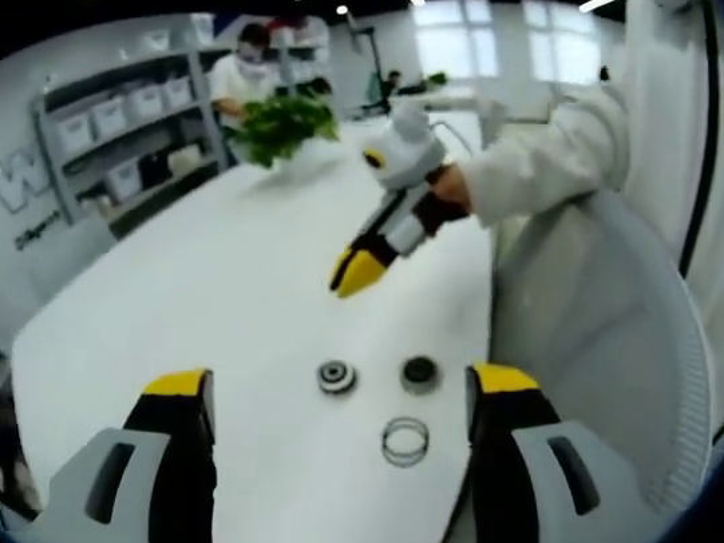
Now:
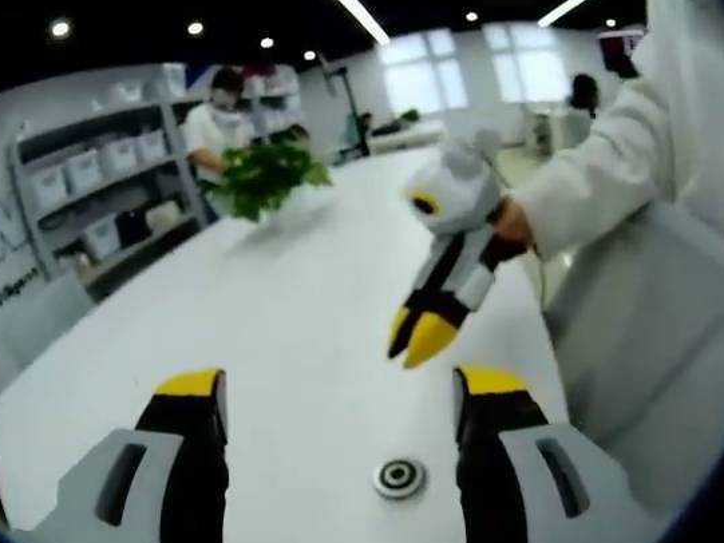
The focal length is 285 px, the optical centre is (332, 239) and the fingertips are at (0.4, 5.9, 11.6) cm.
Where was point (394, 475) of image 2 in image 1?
[330, 373]
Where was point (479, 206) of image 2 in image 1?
[419, 167]
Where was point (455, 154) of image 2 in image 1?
[406, 120]
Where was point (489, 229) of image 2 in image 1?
[425, 187]
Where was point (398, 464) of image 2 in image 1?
[336, 365]
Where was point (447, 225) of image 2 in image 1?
[393, 181]
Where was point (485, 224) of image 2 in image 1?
[422, 182]
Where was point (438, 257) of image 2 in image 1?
[384, 208]
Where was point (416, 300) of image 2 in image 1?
[359, 242]
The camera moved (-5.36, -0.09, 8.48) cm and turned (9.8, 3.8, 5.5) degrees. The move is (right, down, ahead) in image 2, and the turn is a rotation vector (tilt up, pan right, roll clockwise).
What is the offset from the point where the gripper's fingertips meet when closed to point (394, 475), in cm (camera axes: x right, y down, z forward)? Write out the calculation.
Same point in image 1: (330, 373)
Lens distortion: too large to triangulate
Depth by eye: about 16.7 cm
Right of the camera: about 5.0 cm
Down from the camera: about 19.1 cm
From the fingertips = (right, down, depth) - fingertips = (5.0, 19.1, 16.7) - (0.4, 5.9, 11.6) = (4.6, 13.2, 5.1) cm
Between the fingers? no
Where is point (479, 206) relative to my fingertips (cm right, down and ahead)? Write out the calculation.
Same point in image 1: (419, 167)
Lens distortion: too large to triangulate
Depth by eye: about 20.4 cm
Right of the camera: about 11.7 cm
Down from the camera: about -2.6 cm
From the fingertips = (right, down, depth) - fingertips = (11.7, -2.6, 20.4) - (0.4, 5.9, 11.6) = (11.3, -8.5, 8.8) cm
Between the fingers? no
